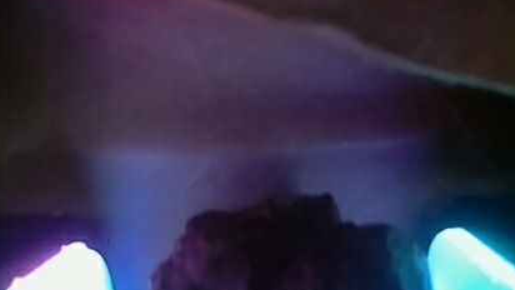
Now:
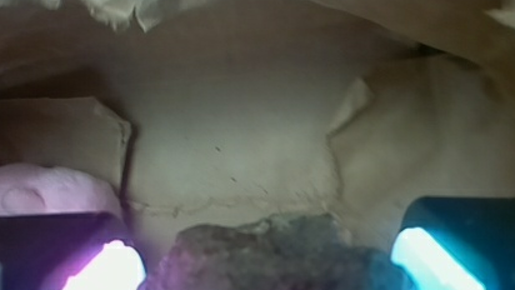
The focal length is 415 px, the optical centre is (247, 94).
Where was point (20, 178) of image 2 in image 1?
out of view
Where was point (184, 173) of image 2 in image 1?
out of view
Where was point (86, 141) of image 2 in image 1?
out of view
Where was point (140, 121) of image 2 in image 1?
out of view
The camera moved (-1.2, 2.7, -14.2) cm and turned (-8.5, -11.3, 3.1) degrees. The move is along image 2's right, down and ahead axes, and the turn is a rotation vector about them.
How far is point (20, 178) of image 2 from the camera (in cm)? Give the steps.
Same point in image 1: out of view, so can't triangulate
Depth ≈ 17.3 cm
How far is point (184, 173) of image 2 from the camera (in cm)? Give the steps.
Same point in image 1: out of view, so can't triangulate
Depth ≈ 20.4 cm
